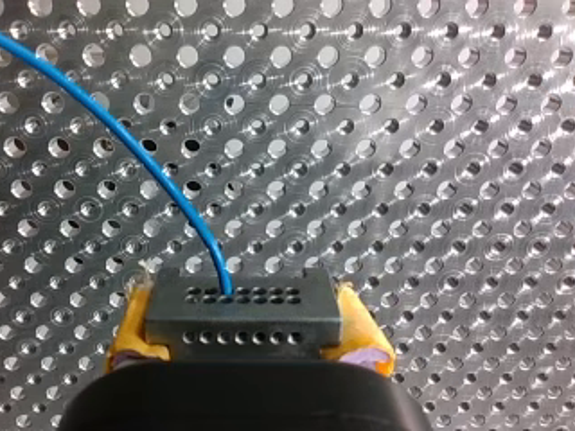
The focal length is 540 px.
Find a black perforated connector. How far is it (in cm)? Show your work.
Pixel: (272, 322)
Edges: (146, 315), (338, 315)
Apparent span = 338 - 146 = 192 px
True span ≈ 3.9 cm
Distance = focal length * true span / apparent span = 540 * 3.9 / 192 = 11.0 cm
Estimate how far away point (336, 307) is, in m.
0.113
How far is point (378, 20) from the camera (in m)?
0.226
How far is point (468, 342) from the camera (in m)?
0.291
